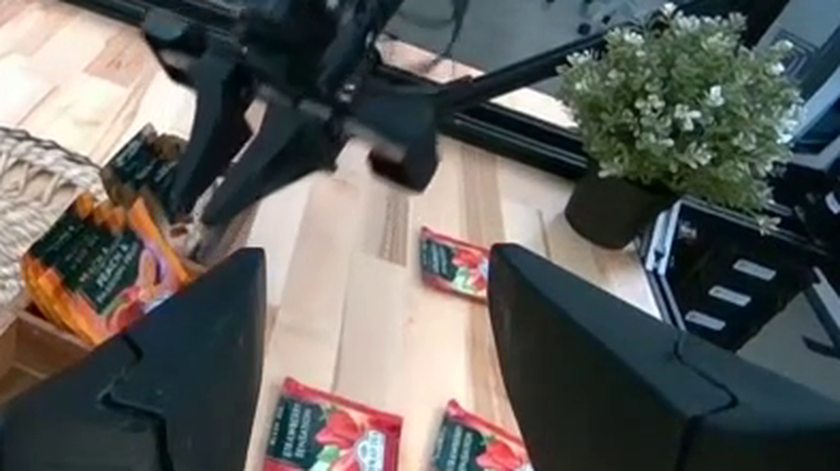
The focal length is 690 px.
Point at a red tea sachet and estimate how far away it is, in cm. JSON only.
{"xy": [331, 437], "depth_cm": 38.9}
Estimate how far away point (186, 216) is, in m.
0.379
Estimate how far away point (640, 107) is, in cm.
53.6
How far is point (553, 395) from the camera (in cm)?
8.4
